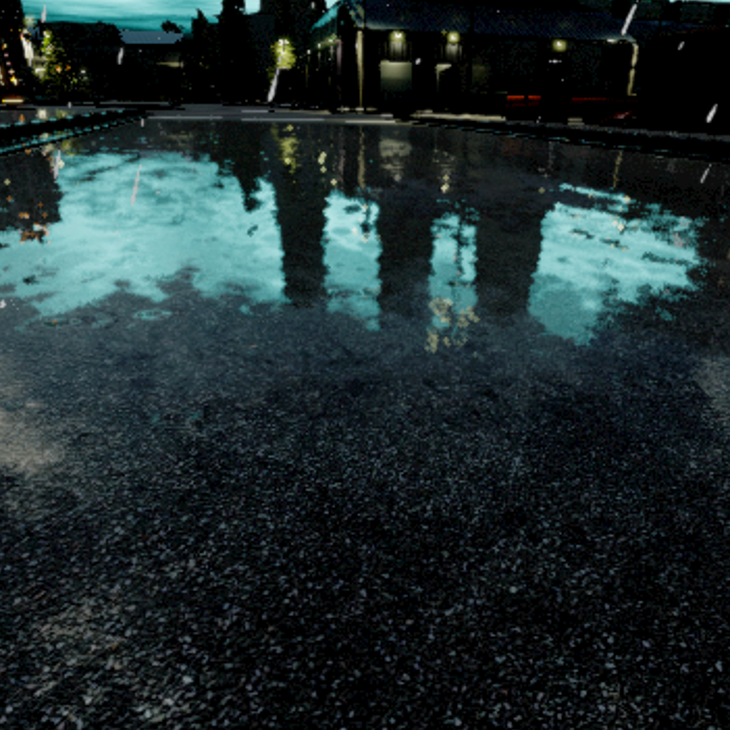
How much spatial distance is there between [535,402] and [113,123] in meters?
20.4

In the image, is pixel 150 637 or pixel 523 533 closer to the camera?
pixel 150 637

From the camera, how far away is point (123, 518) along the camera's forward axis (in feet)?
4.26

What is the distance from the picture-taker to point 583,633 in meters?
0.96

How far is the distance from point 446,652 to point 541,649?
145mm

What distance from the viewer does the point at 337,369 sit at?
208cm

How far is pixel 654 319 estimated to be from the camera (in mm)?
2604

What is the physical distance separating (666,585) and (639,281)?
2409mm

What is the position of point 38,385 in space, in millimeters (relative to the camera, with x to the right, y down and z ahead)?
(-910, 73, 1966)

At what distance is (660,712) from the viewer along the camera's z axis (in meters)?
0.81

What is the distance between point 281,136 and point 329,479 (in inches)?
640

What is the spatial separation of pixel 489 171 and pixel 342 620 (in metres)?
8.43

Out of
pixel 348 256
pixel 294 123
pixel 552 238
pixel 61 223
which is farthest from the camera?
pixel 294 123

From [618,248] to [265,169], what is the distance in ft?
17.9

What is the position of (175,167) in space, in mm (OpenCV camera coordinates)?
(-2181, -2241, 8555)

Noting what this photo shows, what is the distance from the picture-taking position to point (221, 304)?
110 inches

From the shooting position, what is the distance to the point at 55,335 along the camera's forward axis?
2400mm

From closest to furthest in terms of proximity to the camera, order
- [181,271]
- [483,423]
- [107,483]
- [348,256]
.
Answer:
1. [107,483]
2. [483,423]
3. [181,271]
4. [348,256]

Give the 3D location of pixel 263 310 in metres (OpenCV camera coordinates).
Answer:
(-0.39, -0.19, 2.70)

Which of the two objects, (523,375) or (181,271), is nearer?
(523,375)

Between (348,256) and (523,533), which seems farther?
(348,256)

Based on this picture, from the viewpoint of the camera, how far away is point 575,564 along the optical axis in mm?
1126

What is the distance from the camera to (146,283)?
311cm
